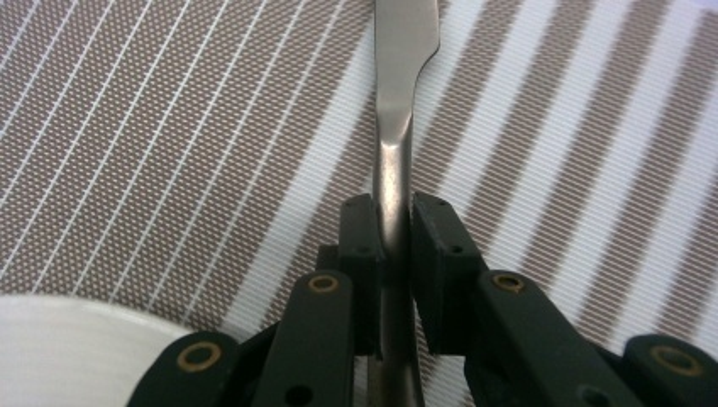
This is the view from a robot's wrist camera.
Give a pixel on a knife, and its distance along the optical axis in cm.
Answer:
(395,102), 9.8 centimetres
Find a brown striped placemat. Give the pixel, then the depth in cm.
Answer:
(170,128), 12.6 centimetres
